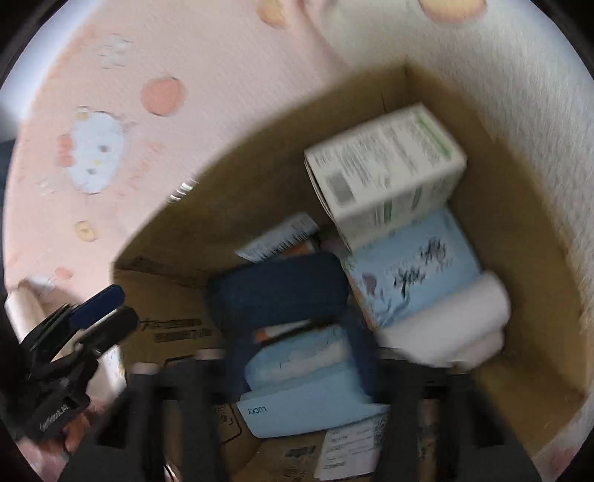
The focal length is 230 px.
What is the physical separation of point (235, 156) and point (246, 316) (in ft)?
0.499

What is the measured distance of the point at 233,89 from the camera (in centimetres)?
25.0

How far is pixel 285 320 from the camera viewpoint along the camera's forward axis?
209 mm

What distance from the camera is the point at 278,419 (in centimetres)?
17.6

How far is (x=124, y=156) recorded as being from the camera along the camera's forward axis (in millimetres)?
280

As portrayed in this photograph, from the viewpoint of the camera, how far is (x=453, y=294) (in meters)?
0.123

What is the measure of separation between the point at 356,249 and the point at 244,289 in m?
0.116

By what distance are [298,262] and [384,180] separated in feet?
0.417

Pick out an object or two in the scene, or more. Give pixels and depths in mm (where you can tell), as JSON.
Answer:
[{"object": "white-and-green carton", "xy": [382, 170], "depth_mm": 99}, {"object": "pale blue pack", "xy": [307, 393], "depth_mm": 172}, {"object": "light blue tissue pack", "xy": [416, 271], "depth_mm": 139}, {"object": "cardboard box", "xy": [519, 240]}, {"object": "dark blue fabric case", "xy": [281, 289], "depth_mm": 208}]

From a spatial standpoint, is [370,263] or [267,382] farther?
[267,382]

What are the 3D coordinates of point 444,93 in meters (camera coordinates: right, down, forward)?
(0.081, -0.087, 0.082)

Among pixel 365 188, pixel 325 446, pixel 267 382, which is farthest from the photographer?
pixel 267 382

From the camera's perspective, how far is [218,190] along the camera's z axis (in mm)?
137

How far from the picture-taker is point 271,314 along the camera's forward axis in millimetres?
209

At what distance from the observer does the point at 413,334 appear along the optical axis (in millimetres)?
123

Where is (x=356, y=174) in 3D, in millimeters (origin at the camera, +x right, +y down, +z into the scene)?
(29, -38, 104)

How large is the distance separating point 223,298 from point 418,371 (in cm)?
19.5

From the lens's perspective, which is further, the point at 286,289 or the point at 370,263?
the point at 286,289
